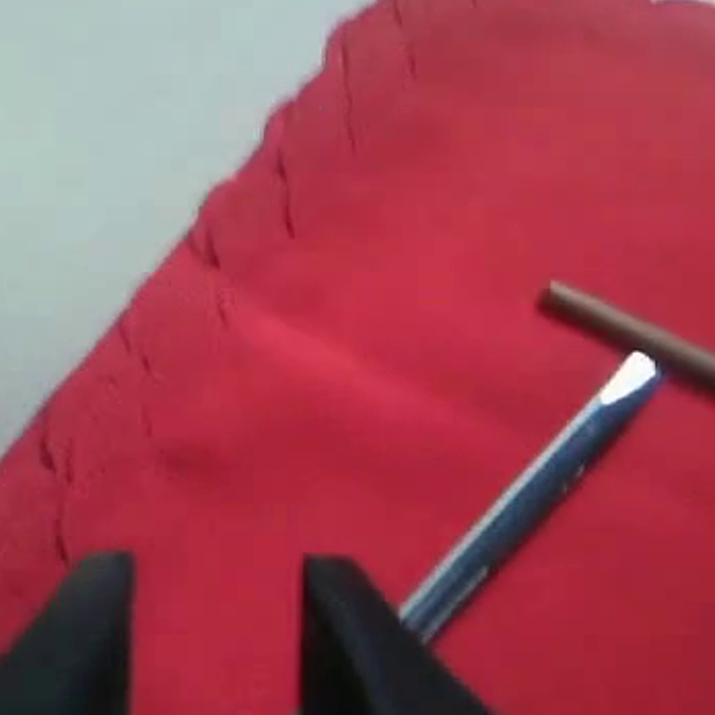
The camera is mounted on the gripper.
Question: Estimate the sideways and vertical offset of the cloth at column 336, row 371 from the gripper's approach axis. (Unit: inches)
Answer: right: 1.2, then down: 1.0

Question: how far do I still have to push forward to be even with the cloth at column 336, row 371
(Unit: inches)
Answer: 5.9

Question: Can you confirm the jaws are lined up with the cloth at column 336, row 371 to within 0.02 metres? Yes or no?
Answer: No

